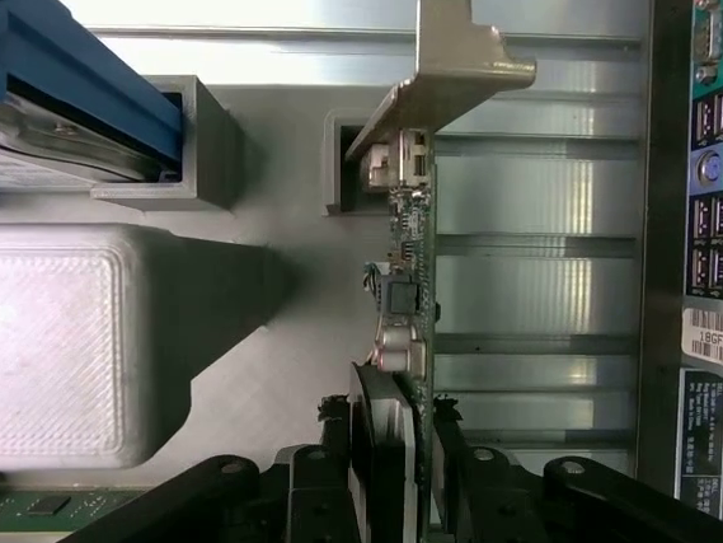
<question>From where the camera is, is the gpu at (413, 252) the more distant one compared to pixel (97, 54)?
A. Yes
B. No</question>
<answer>A.</answer>
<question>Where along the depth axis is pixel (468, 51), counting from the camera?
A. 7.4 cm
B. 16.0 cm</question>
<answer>A.</answer>
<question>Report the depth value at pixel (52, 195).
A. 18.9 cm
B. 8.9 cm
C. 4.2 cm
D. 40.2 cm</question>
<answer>A.</answer>
